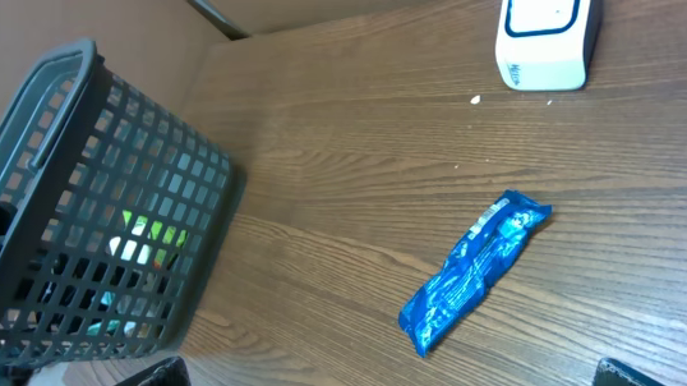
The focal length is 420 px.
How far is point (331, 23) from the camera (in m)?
0.739
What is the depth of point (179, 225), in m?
0.623
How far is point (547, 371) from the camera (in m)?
0.367
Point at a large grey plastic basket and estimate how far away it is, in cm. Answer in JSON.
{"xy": [115, 179], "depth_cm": 53.8}
